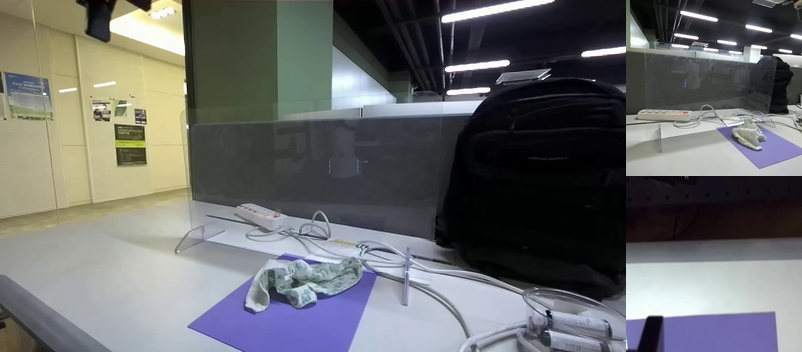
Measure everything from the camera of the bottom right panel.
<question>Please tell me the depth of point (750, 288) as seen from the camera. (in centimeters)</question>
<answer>58.8 cm</answer>
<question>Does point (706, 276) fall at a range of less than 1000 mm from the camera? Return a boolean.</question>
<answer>true</answer>
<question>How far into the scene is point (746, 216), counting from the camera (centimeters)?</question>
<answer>123.1 cm</answer>
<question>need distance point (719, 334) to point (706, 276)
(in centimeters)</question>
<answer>10.1 cm</answer>
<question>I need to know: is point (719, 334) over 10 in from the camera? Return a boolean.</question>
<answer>true</answer>
